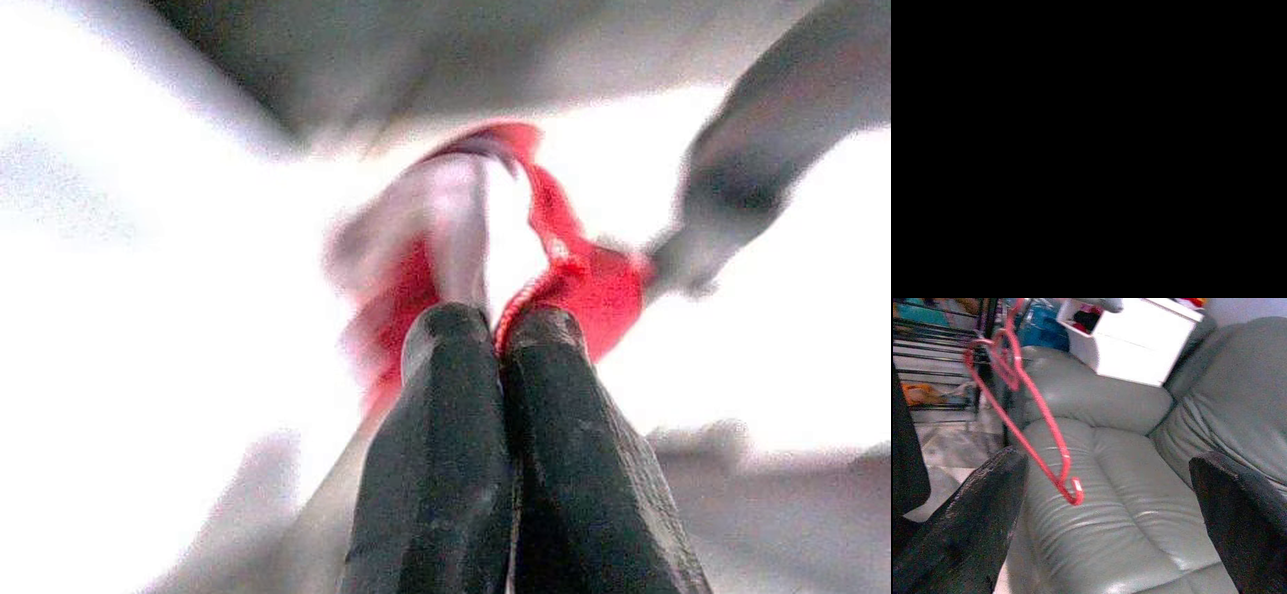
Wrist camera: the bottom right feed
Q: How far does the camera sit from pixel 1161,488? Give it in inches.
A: 29.2 in
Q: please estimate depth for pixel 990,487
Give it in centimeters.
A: 7.1 cm
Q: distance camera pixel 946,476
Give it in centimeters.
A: 104.6 cm
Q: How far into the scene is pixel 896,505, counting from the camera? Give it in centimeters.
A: 39.5 cm
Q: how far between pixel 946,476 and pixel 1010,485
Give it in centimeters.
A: 113.2 cm
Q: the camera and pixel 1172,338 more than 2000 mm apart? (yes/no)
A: no
